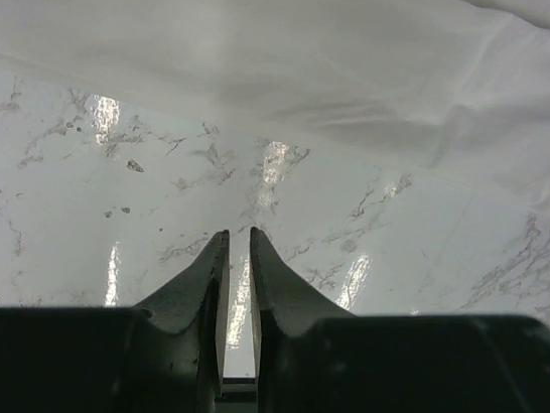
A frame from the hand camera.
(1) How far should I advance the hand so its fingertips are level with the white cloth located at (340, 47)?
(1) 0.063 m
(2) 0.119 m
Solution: 2
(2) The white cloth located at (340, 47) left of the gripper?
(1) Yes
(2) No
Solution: 2
